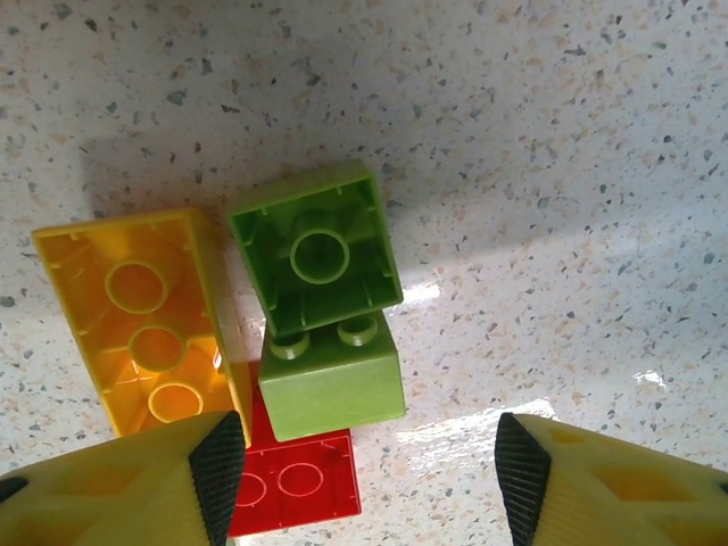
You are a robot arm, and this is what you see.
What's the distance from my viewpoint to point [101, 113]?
101 mm

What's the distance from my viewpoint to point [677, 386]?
158 mm

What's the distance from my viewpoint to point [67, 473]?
64 mm

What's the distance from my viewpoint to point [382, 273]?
102 mm

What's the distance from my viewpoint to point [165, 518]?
60 mm

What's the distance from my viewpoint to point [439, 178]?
117 mm

